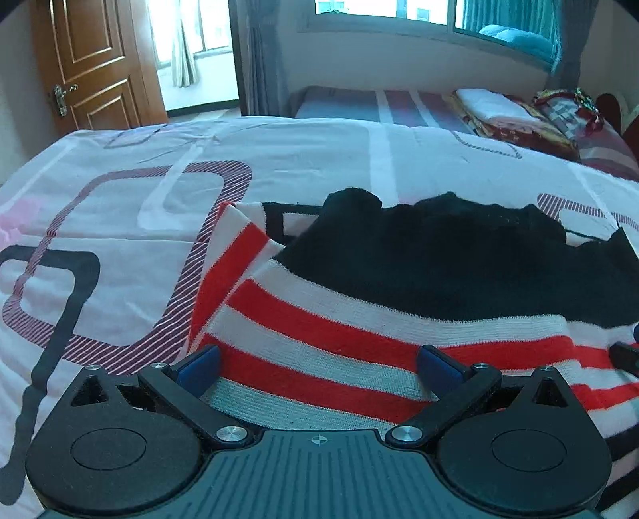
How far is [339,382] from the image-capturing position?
0.138 m

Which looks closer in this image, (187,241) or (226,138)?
(187,241)

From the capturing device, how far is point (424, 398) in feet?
0.425

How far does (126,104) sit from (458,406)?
218.4 cm

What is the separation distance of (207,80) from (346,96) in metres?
2.241

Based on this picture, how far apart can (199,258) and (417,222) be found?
0.172m

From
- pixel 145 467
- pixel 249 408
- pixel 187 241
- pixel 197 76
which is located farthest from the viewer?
pixel 197 76

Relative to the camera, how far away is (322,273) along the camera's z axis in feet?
0.592

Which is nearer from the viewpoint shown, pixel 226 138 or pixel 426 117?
pixel 226 138

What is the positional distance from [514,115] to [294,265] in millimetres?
1327

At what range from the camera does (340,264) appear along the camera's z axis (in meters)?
0.187

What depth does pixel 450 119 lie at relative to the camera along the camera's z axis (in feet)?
4.000

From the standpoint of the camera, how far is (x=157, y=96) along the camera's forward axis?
1.670m

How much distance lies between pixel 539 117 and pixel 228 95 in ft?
9.716

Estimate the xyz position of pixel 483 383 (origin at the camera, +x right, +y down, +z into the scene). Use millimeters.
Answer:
(52, 34, 80)

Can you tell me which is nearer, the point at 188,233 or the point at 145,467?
the point at 145,467

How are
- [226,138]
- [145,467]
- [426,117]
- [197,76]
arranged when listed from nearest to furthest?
[145,467] < [226,138] < [426,117] < [197,76]

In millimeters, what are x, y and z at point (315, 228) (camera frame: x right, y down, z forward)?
(-3, -32, 199)

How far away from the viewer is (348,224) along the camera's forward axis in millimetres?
208

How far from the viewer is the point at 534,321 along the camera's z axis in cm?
14.1

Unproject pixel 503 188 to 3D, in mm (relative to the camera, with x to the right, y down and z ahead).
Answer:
(207, -99, 281)

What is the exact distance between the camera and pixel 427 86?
4.722 feet

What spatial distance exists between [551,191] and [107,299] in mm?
492
